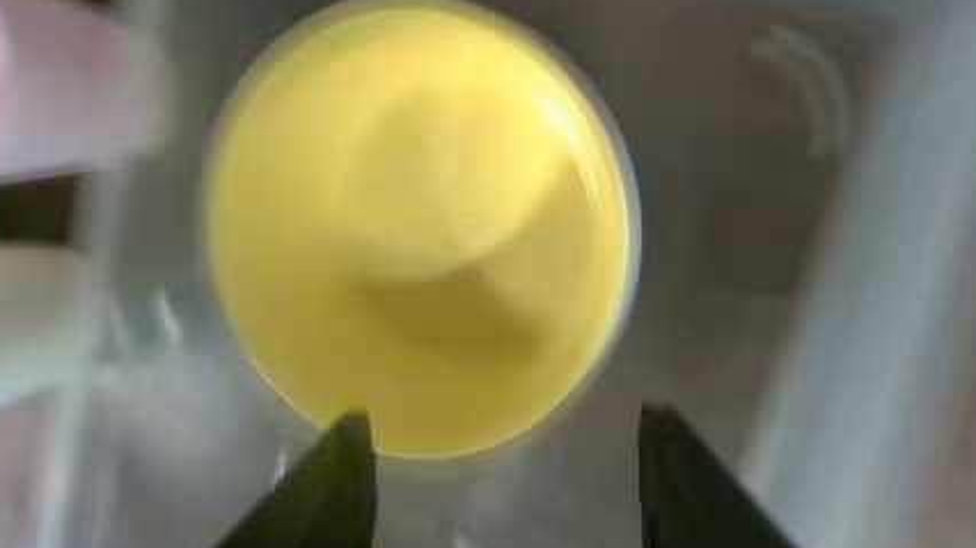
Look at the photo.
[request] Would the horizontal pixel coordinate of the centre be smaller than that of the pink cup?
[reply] no
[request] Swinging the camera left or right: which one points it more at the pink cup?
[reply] left
